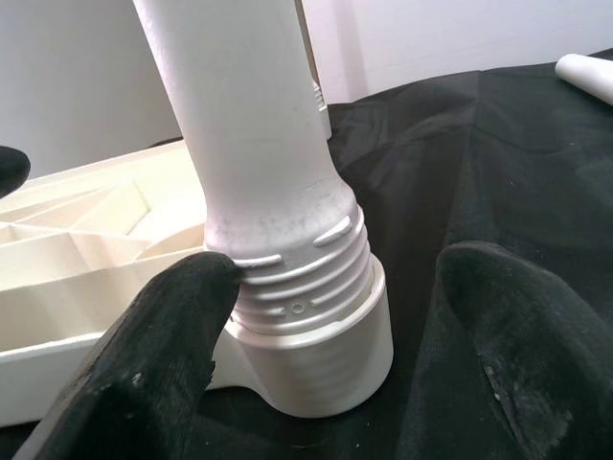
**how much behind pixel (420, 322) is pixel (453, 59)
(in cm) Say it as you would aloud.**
Thirty-three centimetres

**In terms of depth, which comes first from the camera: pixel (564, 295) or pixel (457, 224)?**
Pixel (564, 295)

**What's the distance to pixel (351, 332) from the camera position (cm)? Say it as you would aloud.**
Twelve centimetres

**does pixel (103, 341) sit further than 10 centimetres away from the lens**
No

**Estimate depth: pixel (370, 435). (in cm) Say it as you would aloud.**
Twelve centimetres

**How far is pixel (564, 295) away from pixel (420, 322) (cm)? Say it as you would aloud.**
Ten centimetres

